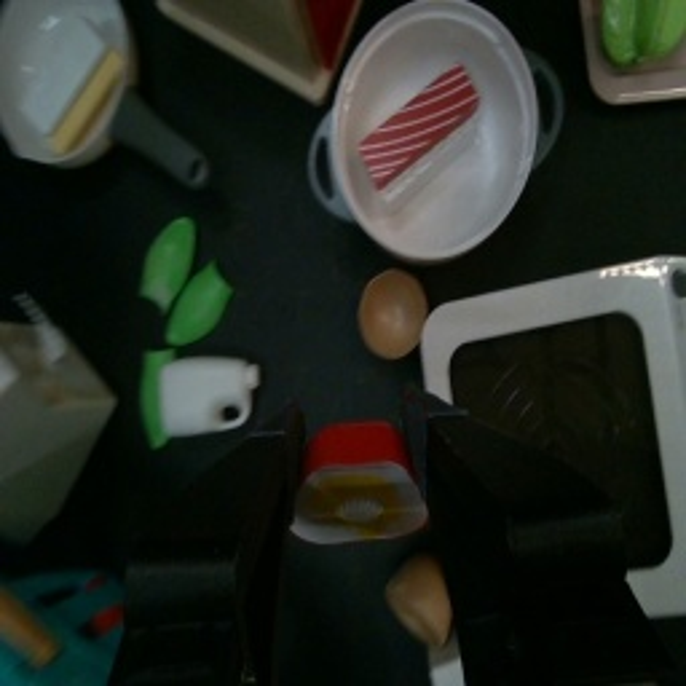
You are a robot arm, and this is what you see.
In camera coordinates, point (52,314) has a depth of 0.319 m.
